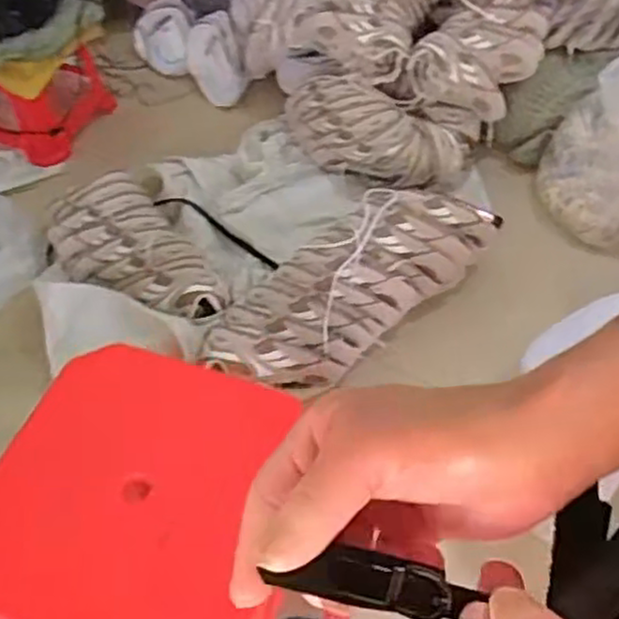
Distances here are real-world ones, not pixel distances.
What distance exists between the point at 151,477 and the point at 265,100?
1377mm

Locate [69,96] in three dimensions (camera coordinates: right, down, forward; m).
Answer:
(-0.621, -0.553, 1.806)

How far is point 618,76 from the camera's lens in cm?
147.9

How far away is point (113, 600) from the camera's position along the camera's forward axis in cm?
62.2

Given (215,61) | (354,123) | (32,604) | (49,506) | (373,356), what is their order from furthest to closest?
1. (215,61)
2. (354,123)
3. (373,356)
4. (49,506)
5. (32,604)

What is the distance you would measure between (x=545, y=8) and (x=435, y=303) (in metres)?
0.726

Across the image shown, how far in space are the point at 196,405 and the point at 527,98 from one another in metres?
1.191

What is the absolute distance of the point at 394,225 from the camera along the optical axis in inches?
52.31

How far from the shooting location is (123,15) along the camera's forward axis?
209.4 centimetres

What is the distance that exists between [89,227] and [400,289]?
2.053ft

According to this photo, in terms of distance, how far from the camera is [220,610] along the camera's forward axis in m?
0.618

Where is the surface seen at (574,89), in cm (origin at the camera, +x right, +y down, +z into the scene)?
(59.2, -49.2, 159.4)

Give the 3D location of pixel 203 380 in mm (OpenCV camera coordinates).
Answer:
(-111, 74, 745)

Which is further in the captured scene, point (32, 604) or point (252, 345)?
point (252, 345)

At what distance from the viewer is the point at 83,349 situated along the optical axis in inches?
51.38

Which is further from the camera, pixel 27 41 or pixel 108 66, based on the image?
pixel 108 66

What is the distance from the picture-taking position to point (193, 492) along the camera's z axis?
68.9 centimetres

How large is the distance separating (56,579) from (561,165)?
4.257ft

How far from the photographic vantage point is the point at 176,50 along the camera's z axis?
1927mm

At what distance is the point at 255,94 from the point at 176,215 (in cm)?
53.5

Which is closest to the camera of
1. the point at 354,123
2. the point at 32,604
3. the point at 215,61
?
the point at 32,604

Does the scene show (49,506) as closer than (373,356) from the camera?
Yes

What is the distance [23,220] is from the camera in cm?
156.5
